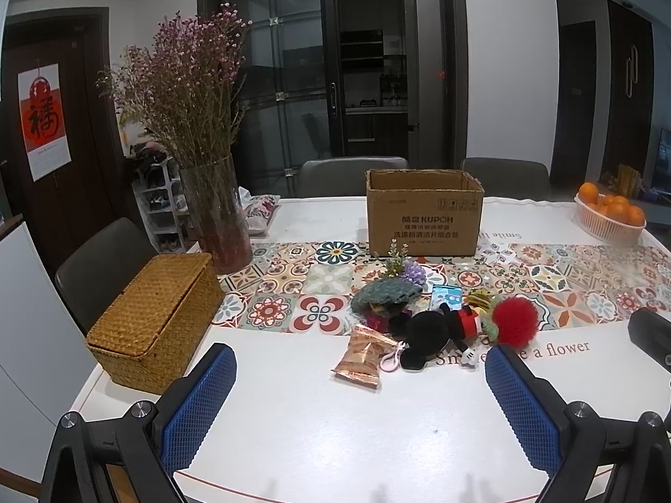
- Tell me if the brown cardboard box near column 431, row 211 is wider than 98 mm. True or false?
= true
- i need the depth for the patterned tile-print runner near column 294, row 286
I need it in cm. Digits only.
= 57.4
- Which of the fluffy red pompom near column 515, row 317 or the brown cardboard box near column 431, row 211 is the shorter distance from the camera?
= fluffy red pompom
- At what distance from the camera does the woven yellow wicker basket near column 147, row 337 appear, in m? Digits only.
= 0.331
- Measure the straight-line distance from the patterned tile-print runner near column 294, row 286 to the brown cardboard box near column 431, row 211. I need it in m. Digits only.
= 0.302
